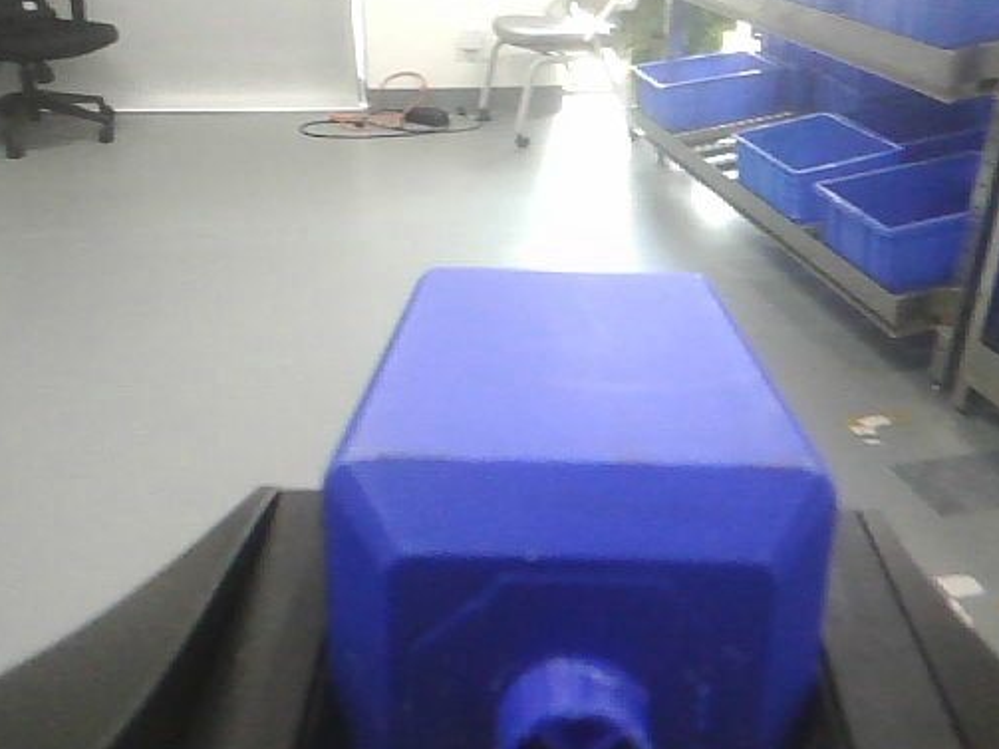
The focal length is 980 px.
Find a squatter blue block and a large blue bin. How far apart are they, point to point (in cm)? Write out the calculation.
Squatter blue block: pixel (582, 503), depth ≈ 8.1 cm
Large blue bin: pixel (833, 140), depth ≈ 271.2 cm
Gap in the image plane ≈ 100.7 cm
Depth gap = 271.2 − 8.1 = 263.1 cm
Straight-line distance = √(gap in the image plane² + depth gap²) = √(100.7² + 263.1²) = 281.7 cm
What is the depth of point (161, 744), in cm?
7.4
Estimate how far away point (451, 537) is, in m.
0.078
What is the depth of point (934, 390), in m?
2.203
